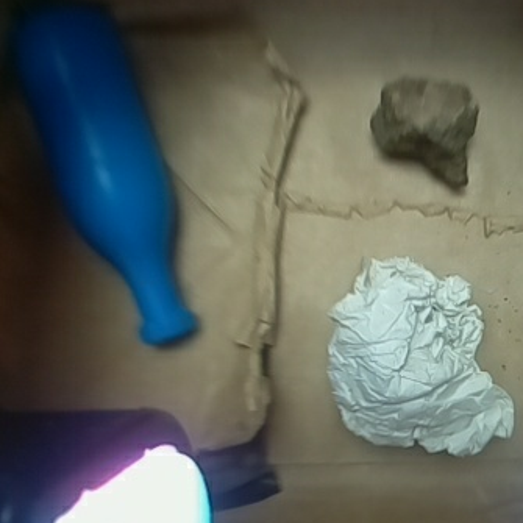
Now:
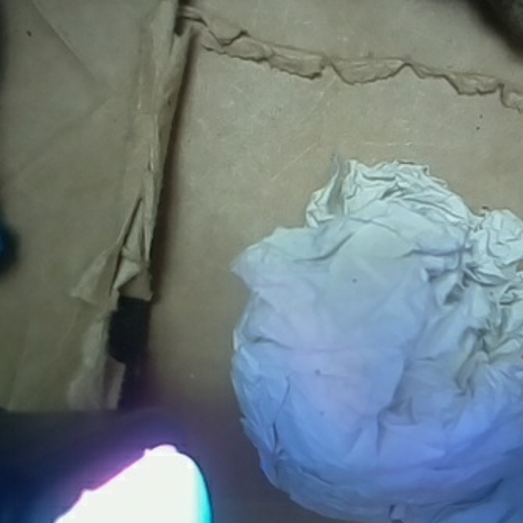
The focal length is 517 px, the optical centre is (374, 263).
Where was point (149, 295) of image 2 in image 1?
[271, 342]
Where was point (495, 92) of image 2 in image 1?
[445, 213]
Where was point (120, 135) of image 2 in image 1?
[250, 259]
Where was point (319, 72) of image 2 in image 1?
[349, 214]
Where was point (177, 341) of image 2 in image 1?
[286, 367]
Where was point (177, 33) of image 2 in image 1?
[276, 205]
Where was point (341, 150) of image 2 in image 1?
[365, 254]
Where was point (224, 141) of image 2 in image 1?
[303, 256]
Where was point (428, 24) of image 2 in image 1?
[404, 182]
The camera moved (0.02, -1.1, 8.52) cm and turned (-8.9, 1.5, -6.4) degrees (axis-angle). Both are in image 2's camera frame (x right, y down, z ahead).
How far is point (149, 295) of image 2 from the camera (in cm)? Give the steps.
Same point in image 1: (271, 342)
Lens distortion: small
With the camera's turn undone = (271, 342) rotated by (8.9, -1.5, 6.4) degrees = (254, 249)
Disparity in x = 254 - 149 = 105 px
Pixels from centre = 254 - 374 = -120 px
Depth = (focal length · move right - pixels from centre · move ahead) / disparity = (517 · 0.02 - (-120) · 8.52) / 105 = (10.34 - (-1022.4)) / 105 = 1032.74 / 105 = 9.8 cm
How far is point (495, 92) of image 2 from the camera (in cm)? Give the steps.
Same point in image 1: (445, 213)
Lens distortion: small
With the camera's turn undone = (445, 213) rotated by (8.9, -1.5, 6.4) degrees = (443, 138)
Disparity in x = 443 - 495 = -52 px
Pixels from centre = 443 - 374 = 69 px
Depth = (focal length · move right - pixels from centre · move ahead) / disparity = (517 · 0.02 - 69 · 8.52) / (-52) = (10.34 - 587.88) / (-52) = -577.54 / (-52) = 11.1 cm
